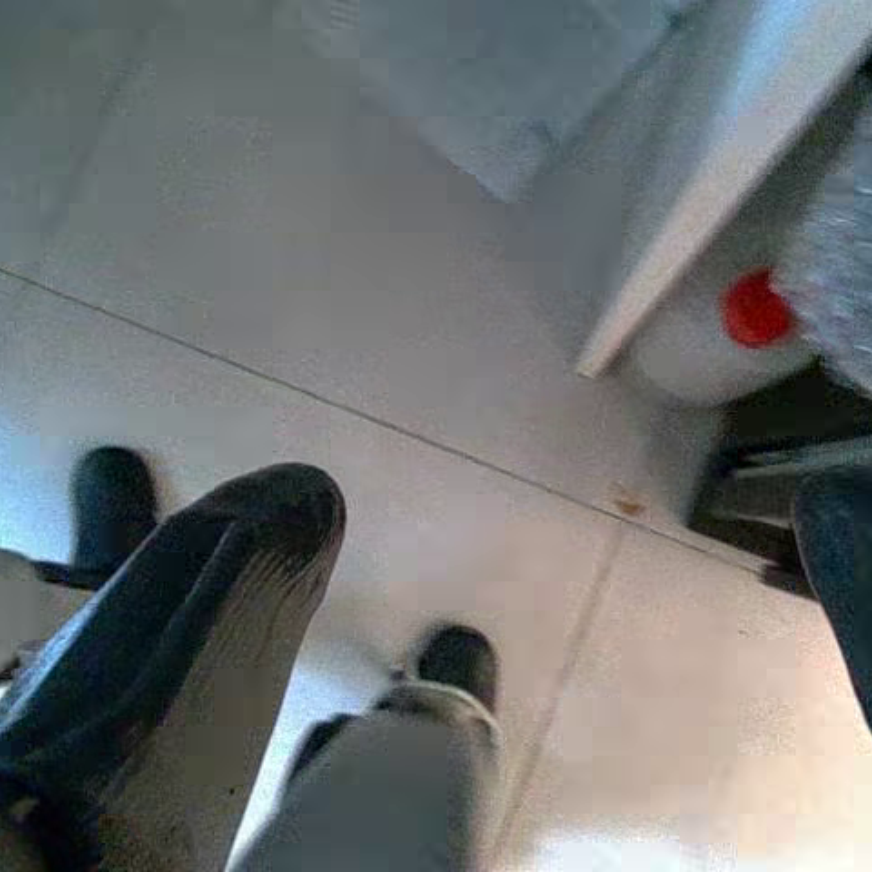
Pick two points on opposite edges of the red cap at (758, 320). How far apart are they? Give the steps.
Physical size ~ 4.3 cm
Edges: (738, 279), (770, 344)
Apparent size = sqrt((770 - 738)**2 + (344 - 279)**2) = 72 px
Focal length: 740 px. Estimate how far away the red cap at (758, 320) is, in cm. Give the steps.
Distance from the camera = focal length * physical size / apparent size = 740 * 4.3 / 72 = 44.2 cm
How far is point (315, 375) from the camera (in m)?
0.659
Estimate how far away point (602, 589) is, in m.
0.661
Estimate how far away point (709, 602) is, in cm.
66.4
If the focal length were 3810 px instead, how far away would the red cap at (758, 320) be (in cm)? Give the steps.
Distance from the camera = focal length * physical size / apparent size = 3810 * 4.3 / 72 = 227.5 cm
